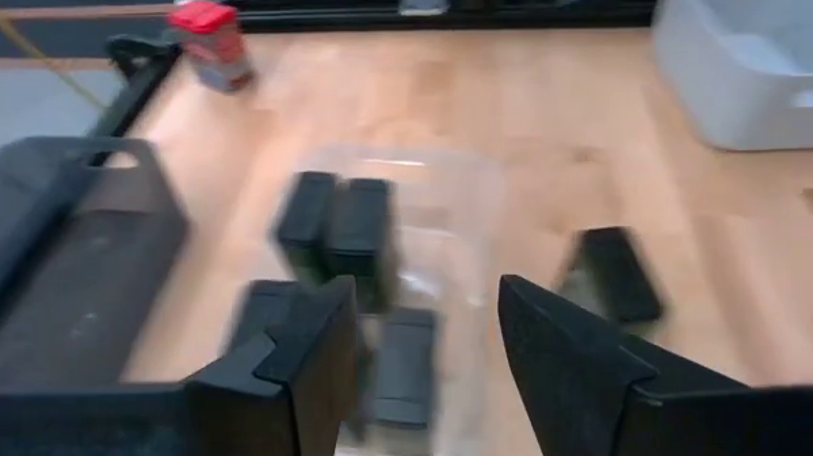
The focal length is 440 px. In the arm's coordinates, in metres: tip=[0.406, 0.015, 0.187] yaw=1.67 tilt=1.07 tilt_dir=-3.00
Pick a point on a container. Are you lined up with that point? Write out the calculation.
Container: at (447, 180)
Going straight down, the gripper lands at: (425, 429)
Error right in the image ≈ 0.034 m
Error up in the image ≈ 0.228 m
Image right, in the arm's axes = (cos(yaw), sin(yaw)) = (cos(1.67), sin(1.67)) = (-0.099, 0.995)
Image up, in the arm's axes = (-sin(yaw), cos(yaw)) = (-0.995, -0.099)
Move = error right · image right + error up · image up = 0.034 · (-0.099, 0.995) + 0.228 · (-0.995, -0.099) = (-0.230, 0.011) m
Target = tip + move = (0.406, 0.015) + (-0.230, 0.011) = (0.176, 0.026) m
Length of the move = √((-0.230)² + 0.011²) = 0.230 m
Lined up (within 0.02 m)? 0.230 ≥ 0.02, so no
